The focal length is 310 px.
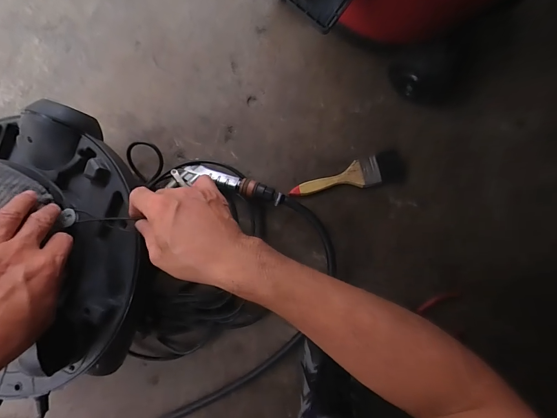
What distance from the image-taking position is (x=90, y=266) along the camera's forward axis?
1.208 ft

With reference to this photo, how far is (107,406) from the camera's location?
53.5cm

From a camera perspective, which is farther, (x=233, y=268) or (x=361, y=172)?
(x=361, y=172)

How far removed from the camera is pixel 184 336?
1.706 feet

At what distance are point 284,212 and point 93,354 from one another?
12.85 inches

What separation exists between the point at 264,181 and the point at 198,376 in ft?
1.146

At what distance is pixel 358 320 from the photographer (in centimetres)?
26.5

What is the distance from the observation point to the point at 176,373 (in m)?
0.535

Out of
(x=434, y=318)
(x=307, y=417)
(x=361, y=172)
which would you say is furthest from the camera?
(x=434, y=318)

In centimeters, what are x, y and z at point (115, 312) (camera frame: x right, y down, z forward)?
(-18.7, 11.9, 36.1)

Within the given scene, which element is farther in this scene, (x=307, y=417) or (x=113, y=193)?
(x=307, y=417)

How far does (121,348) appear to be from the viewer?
0.434 meters

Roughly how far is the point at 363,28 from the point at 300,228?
13.03 inches

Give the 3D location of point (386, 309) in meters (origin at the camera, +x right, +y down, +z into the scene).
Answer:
(0.092, 0.086, 0.269)

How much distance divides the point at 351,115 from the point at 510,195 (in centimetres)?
31.5

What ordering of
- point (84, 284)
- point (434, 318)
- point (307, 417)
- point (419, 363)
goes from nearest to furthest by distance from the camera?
point (419, 363), point (84, 284), point (307, 417), point (434, 318)

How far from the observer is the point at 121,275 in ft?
1.248

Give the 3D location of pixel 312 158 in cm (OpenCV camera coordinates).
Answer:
(5.8, -8.5, 53.5)

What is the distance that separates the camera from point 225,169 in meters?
0.535

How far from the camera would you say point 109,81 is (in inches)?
21.43

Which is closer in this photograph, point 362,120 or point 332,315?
point 332,315

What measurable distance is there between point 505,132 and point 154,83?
66.4 centimetres

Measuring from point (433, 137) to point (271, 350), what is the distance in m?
0.461
